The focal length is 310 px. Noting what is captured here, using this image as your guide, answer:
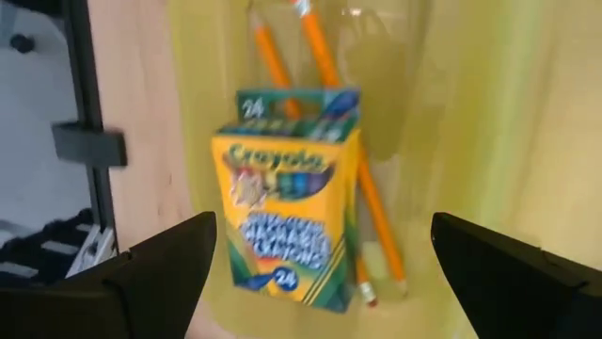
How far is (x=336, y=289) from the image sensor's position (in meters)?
0.165

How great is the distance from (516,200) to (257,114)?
14.5cm

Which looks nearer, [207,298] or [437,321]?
[437,321]

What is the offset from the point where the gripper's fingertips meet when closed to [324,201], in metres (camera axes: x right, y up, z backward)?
(0.003, 0.004, -0.042)

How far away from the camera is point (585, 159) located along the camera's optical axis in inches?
5.74

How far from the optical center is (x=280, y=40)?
0.157 m

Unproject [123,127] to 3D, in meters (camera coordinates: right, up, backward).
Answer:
(-0.120, 0.031, -0.208)

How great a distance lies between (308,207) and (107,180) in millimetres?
163

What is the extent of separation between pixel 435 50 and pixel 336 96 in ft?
0.167

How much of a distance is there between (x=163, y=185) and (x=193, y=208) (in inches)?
1.14

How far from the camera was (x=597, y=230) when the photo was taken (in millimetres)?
154

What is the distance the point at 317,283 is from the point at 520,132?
0.423 feet

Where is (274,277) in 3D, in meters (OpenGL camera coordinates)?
(-0.014, -0.060, -0.176)

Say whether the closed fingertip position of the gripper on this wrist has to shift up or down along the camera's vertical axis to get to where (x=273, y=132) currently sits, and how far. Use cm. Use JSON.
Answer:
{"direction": "up", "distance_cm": 3.8}

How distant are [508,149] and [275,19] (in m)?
0.134

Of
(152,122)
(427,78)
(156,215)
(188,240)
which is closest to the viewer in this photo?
(188,240)

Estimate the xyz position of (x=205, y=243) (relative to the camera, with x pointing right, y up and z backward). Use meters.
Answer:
(-0.029, -0.022, -0.095)

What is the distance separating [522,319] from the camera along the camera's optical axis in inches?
2.73

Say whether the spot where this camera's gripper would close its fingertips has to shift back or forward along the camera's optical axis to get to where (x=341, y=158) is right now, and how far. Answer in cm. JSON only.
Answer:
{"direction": "forward", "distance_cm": 3.1}

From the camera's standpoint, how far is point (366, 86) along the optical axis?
155 mm

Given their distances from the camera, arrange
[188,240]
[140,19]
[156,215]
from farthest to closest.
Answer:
[156,215] > [140,19] > [188,240]

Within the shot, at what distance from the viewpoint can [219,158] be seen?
0.162 m

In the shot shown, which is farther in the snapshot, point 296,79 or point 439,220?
point 296,79

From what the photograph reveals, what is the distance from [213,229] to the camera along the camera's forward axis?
104 mm

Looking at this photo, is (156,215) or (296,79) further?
(156,215)

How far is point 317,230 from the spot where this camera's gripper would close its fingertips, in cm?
5.1

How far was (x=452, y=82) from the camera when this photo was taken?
145 millimetres
